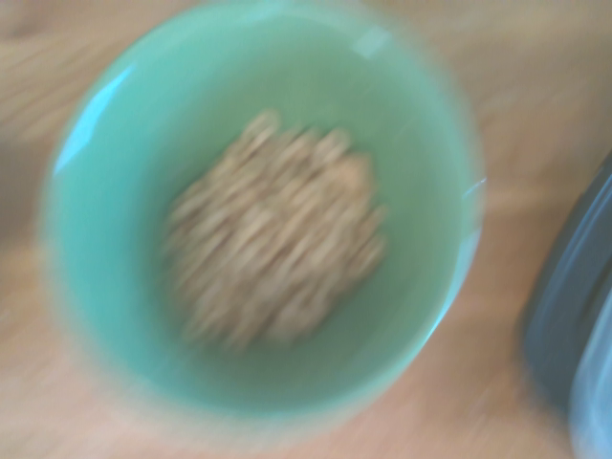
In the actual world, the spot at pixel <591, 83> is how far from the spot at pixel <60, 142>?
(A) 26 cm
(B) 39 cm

(A) 26 cm

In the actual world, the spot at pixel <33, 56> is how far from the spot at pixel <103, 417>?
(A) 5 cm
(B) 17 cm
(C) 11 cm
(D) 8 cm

(B) 17 cm

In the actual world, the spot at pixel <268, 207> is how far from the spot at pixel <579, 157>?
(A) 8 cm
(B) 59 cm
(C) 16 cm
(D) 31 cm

(C) 16 cm

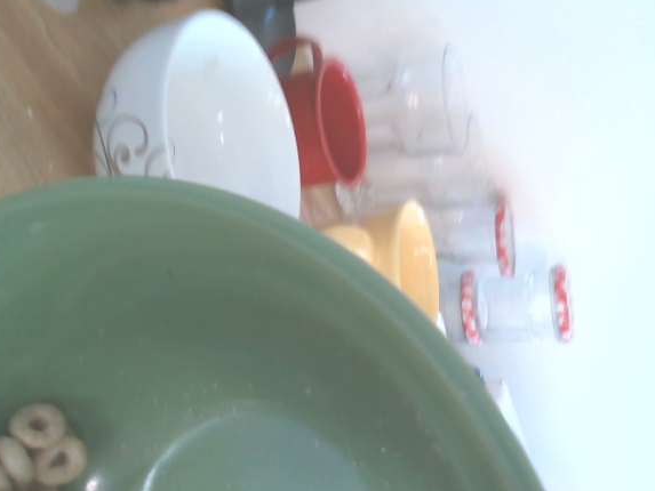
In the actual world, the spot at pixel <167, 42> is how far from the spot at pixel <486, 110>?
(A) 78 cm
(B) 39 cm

(B) 39 cm

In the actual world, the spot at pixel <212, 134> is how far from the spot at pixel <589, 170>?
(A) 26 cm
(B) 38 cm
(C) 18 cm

(B) 38 cm

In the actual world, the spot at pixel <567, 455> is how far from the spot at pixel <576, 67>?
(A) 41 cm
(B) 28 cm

(A) 41 cm

